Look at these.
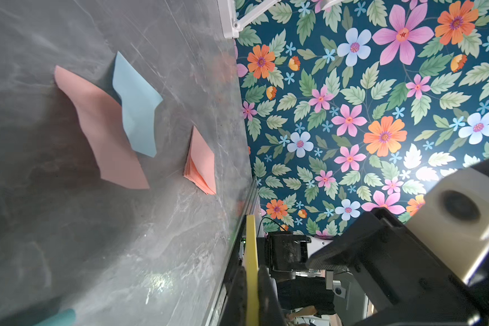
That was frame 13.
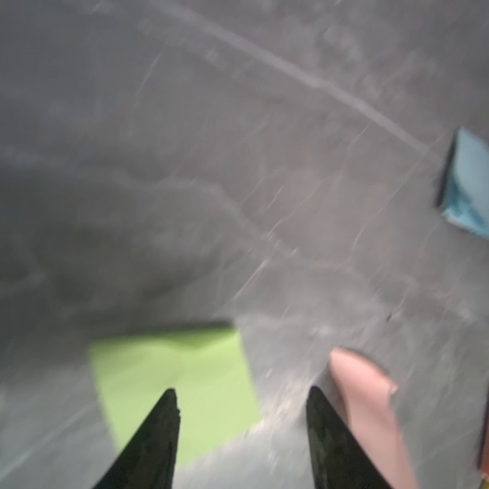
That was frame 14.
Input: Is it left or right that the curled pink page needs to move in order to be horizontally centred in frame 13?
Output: right
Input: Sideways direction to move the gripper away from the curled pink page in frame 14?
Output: left
